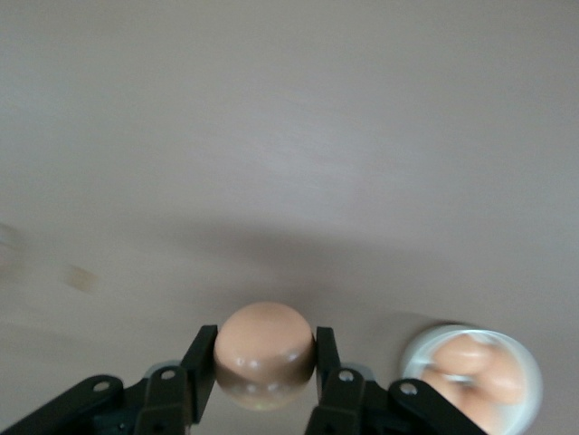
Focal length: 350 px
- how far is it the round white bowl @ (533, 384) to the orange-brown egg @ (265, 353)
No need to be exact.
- About 35 centimetres
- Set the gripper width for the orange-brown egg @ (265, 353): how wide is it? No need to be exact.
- About 4 centimetres
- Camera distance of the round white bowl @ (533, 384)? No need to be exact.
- About 34 centimetres
